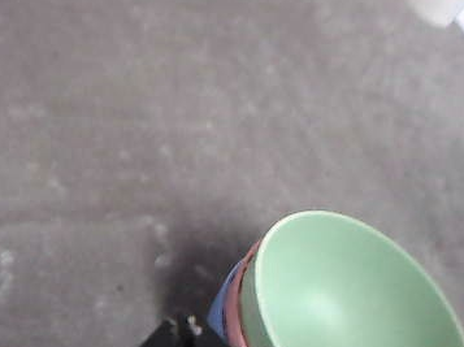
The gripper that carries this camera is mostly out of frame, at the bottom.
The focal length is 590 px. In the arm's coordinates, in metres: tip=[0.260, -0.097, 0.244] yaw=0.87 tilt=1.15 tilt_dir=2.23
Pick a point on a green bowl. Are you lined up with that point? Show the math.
Green bowl: at (356, 335)
Where the gripper would land if it went straight down: below the image
Gap right in the image ≈ 0.214 m
Gap up in the image ≈ 0.148 m
Image right, in the arm's axes = (cos(yaw), sin(yaw)) = (cos(0.87), sin(0.87)) = (0.645, 0.764)
Image up, in the arm's axes = (-sin(yaw), cos(yaw)) = (-0.764, 0.645)
Move = gap right * image right + gap up * image up = 0.214 * (0.645, 0.764) + 0.148 * (-0.764, 0.645) = (0.025, 0.259) m
New position = tip + move = (0.260, -0.097) + (0.025, 0.259) = (0.285, 0.162) m
Length of the move = sqrt(0.025^2 + 0.259^2) = 0.260 m
Lined up (within 0.02 m)? 0.260 >= 0.02, so no
